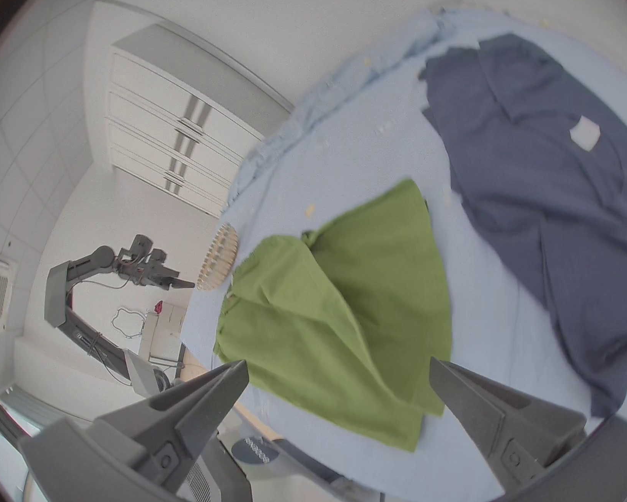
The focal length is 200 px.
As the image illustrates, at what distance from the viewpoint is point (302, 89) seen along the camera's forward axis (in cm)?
145.4

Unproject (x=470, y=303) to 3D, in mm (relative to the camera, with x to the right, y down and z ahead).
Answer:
(143, 46, 143)

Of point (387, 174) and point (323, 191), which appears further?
point (323, 191)

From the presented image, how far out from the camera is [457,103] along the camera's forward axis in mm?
229

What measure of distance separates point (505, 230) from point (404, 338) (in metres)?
0.143

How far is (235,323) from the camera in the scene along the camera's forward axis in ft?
1.397

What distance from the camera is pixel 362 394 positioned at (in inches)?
6.83

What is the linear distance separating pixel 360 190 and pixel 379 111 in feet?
0.820

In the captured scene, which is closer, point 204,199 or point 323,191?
point 323,191

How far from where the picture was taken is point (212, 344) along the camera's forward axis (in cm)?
57.9

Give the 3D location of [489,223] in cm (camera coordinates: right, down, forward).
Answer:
(16.7, -3.0, 14.6)

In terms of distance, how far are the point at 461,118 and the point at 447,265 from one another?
23.2 cm

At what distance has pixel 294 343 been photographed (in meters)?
0.278

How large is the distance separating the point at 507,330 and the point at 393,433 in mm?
140

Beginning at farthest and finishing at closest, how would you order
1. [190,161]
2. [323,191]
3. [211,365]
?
[190,161] > [211,365] > [323,191]

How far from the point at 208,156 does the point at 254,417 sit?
1.977 m

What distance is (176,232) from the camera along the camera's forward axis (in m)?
2.628

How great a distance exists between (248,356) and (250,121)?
1.594 m

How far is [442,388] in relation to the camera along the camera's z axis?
65 millimetres

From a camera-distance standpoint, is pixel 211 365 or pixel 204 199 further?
pixel 204 199

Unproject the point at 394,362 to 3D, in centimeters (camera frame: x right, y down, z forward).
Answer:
(7.9, 11.0, 16.7)

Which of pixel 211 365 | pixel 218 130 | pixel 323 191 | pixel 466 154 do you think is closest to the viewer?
pixel 466 154

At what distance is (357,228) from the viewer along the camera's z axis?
28.7cm
